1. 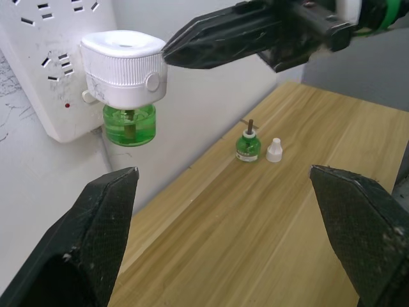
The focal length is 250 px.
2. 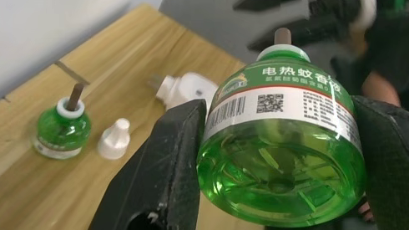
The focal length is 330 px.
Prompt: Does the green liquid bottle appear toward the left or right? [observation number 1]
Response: left

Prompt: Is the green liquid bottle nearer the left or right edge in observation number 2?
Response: right

